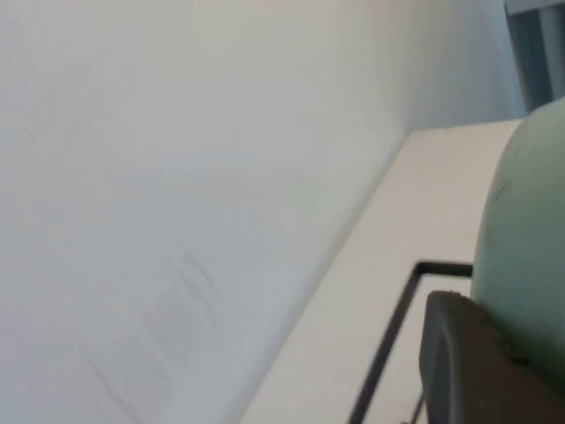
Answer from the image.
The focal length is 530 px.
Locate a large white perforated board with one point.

Not in this picture.

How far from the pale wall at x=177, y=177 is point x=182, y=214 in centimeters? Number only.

3.1

